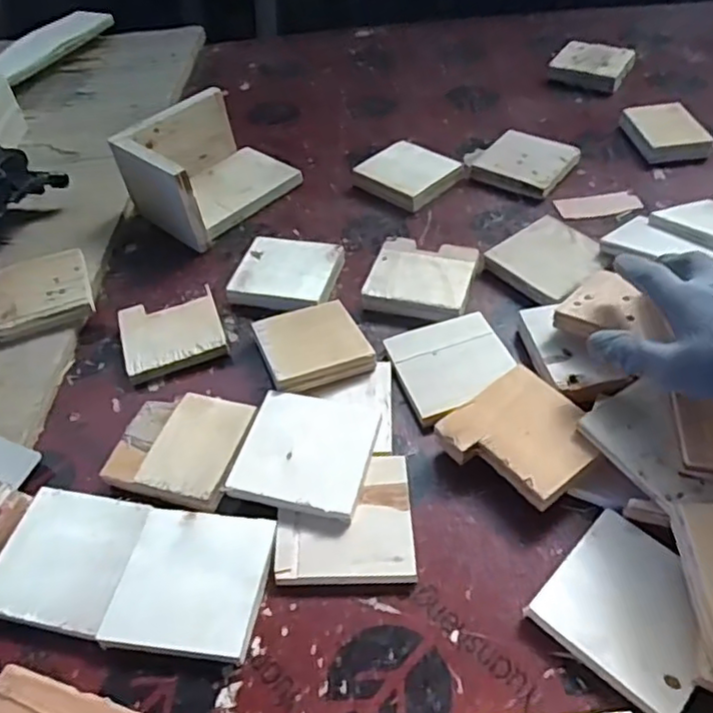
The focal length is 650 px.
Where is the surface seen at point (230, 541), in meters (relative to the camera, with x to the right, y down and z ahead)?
(-0.083, 0.122, 0.428)

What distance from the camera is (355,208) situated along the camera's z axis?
0.700 metres

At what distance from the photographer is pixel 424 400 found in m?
0.500

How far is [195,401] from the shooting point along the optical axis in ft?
1.657

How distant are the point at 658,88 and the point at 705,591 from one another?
675 millimetres

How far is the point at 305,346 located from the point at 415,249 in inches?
6.52

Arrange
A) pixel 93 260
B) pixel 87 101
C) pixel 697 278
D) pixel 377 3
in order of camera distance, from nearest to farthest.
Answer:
pixel 697 278
pixel 93 260
pixel 87 101
pixel 377 3

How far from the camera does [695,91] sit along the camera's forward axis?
80.1 centimetres

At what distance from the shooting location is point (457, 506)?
1.475ft

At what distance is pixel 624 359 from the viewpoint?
0.426 m

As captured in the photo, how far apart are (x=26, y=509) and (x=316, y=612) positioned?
22.0 centimetres

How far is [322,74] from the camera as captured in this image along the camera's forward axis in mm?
927

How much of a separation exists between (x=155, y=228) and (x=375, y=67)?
432 mm

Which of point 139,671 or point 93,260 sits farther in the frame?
point 93,260

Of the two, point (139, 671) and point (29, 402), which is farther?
point (29, 402)

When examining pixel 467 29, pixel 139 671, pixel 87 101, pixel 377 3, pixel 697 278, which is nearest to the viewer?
pixel 139 671

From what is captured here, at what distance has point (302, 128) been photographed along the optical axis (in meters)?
0.822

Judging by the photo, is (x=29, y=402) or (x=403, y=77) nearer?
(x=29, y=402)

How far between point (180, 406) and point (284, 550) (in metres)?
0.149

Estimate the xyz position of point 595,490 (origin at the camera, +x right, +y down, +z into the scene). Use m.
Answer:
(0.160, 0.090, 0.433)

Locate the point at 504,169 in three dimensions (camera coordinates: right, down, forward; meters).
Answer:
(0.160, -0.202, 0.700)

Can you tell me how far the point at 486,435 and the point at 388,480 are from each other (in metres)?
0.076

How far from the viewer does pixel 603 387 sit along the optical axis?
0.486 m
